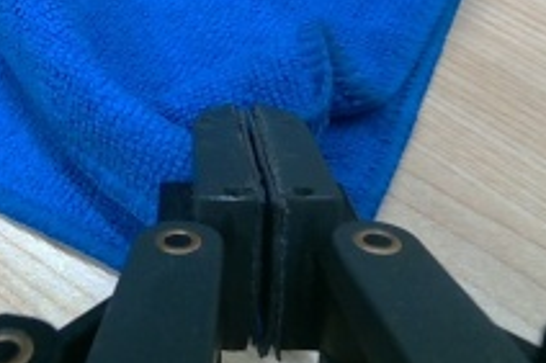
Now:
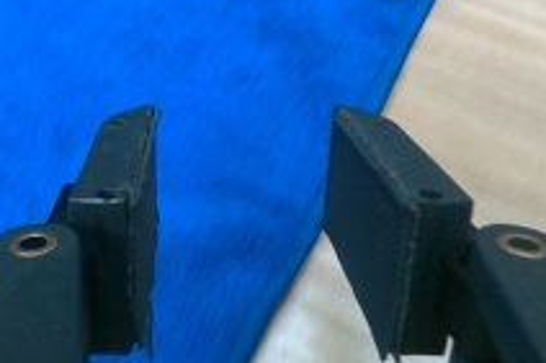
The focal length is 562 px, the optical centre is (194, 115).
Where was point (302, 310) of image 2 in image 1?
hidden
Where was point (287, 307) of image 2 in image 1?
hidden
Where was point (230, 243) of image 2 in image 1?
hidden
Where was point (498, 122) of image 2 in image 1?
out of view
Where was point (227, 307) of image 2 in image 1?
hidden
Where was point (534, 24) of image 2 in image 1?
out of view
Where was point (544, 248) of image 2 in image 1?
on the gripper
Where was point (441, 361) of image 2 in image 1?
out of view
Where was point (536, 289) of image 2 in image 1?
on the gripper
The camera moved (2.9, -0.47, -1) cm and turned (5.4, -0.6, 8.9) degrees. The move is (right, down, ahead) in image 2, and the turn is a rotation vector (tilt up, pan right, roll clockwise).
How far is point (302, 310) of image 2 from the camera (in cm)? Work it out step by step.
In image 1: hidden, so can't triangulate
Depth by eye ≈ 13.1 cm
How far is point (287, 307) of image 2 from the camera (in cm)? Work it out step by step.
In image 1: hidden, so can't triangulate
Depth by eye ≈ 13.2 cm
